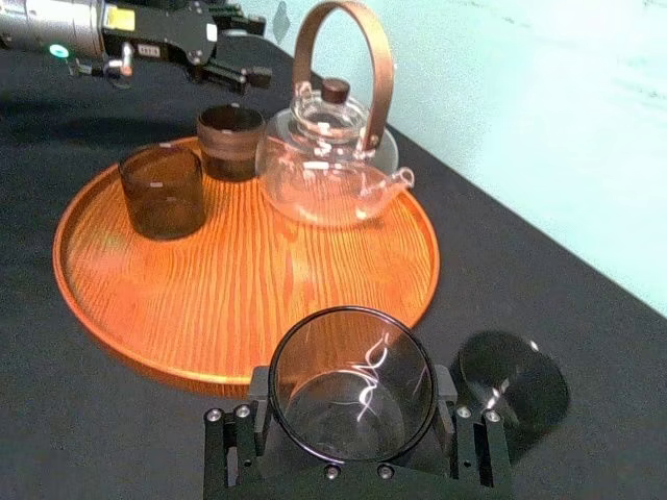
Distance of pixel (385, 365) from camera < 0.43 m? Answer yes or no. yes
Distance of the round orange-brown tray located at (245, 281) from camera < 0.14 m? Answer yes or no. no
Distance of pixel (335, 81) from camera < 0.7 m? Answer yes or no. yes
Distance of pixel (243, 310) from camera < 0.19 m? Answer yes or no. no
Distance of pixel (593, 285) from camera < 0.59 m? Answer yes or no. yes
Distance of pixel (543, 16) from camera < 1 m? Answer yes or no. yes
